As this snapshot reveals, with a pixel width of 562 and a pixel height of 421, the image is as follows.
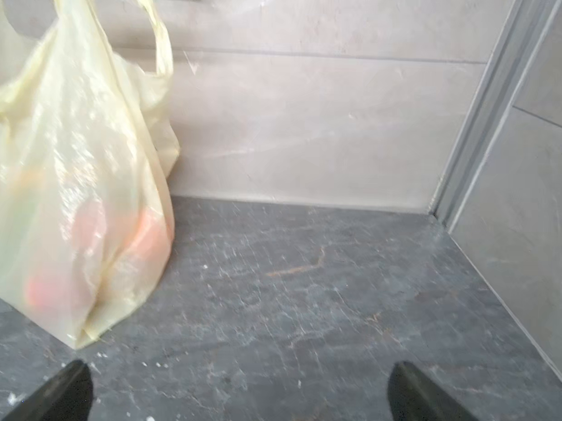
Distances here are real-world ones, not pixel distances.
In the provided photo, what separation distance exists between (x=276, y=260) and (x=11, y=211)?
0.319 m

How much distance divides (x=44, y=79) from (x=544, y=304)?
621 millimetres

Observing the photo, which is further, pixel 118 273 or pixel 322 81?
pixel 322 81

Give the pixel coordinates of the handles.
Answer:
(155,18)

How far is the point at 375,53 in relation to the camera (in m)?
0.459

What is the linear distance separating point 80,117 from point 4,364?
0.237m

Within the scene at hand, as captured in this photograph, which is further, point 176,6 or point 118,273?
point 176,6

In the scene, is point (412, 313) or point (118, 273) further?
point (412, 313)

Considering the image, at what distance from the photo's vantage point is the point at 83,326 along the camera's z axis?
0.297 meters

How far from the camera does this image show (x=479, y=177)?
516 mm

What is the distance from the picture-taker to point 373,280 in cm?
42.1

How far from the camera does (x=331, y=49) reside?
0.451 metres

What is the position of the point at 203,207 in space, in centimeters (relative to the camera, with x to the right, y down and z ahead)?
(-13.6, -0.6, 51.1)

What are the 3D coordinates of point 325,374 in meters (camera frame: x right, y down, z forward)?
(0.041, 0.150, 0.312)

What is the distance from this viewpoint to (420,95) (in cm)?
49.3

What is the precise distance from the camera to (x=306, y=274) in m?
0.416

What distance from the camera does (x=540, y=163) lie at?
0.433 metres

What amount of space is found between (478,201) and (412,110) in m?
0.167
